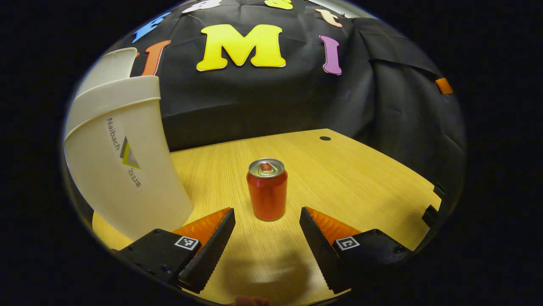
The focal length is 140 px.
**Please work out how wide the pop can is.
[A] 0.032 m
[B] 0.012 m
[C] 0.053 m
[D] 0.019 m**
C

